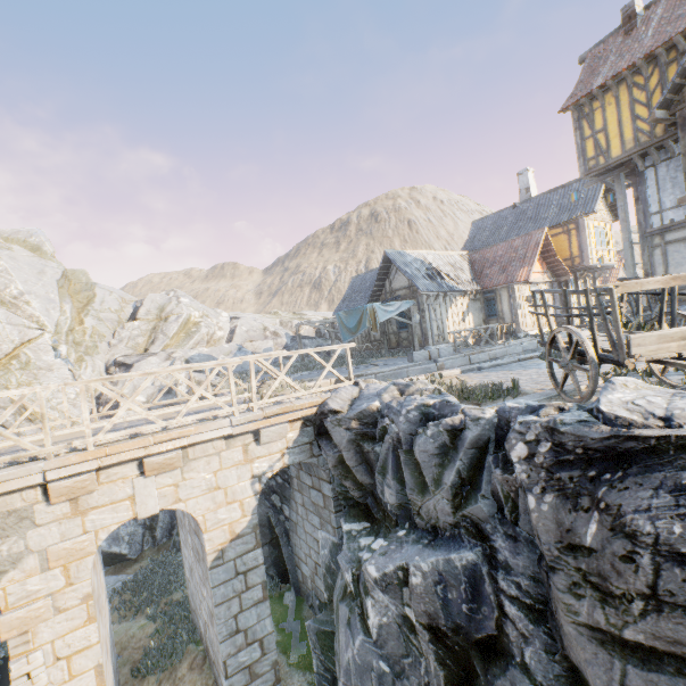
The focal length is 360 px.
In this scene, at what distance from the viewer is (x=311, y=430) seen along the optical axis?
873 cm

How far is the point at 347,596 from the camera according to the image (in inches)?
264

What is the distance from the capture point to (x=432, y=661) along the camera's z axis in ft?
16.8

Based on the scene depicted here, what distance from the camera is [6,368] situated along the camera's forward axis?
19.1m

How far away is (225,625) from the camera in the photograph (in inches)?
290

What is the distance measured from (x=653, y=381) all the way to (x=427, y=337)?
1459 centimetres

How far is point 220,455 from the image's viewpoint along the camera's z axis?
7535 mm

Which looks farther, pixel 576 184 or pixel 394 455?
pixel 576 184

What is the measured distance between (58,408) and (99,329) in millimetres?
7004

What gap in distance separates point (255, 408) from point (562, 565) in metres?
5.82

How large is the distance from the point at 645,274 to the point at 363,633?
16612 mm

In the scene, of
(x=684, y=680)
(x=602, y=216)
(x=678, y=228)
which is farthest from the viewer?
(x=602, y=216)

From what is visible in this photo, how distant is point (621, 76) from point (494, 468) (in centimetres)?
1723

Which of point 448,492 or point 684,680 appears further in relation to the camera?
point 448,492

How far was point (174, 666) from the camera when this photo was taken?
30.0ft

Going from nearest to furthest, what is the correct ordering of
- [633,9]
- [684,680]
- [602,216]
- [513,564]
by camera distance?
[684,680], [513,564], [633,9], [602,216]

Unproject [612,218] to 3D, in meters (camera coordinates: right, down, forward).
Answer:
(18.48, -8.49, 25.08)

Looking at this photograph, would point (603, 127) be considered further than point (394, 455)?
Yes

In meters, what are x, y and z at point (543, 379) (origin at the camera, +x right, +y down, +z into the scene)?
(4.34, 0.79, 7.91)

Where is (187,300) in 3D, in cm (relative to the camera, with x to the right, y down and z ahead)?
(-1260, -339, 2940)

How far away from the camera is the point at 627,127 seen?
46.1ft

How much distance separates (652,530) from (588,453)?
80 cm

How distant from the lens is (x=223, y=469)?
7553 millimetres
